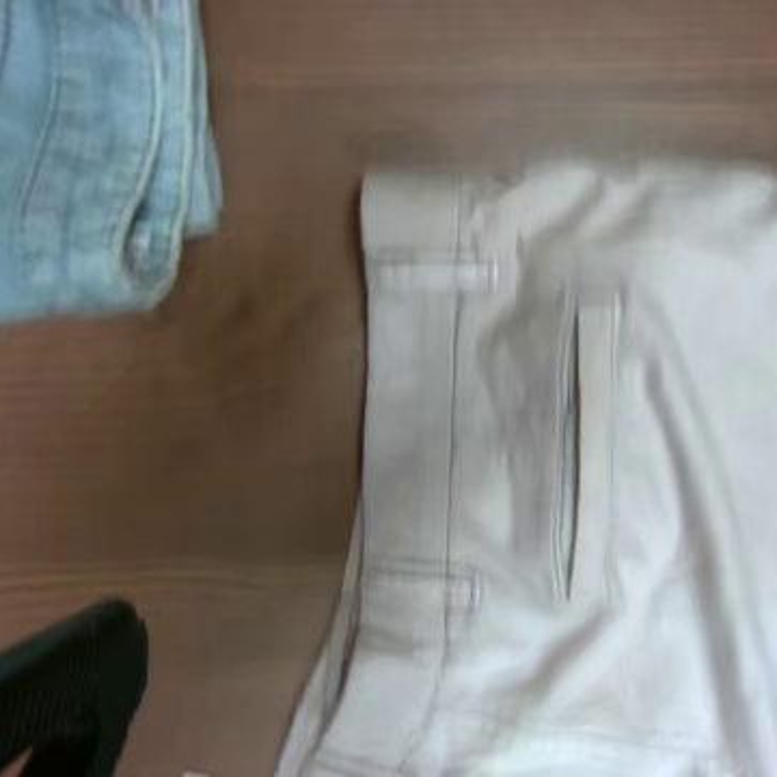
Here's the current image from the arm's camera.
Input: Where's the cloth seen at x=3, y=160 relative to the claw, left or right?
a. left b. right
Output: a. left
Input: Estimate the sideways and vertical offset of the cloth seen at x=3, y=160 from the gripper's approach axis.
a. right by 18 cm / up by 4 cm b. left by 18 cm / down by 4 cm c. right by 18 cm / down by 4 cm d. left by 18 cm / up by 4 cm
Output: d. left by 18 cm / up by 4 cm
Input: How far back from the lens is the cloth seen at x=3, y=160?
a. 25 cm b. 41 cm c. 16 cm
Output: a. 25 cm
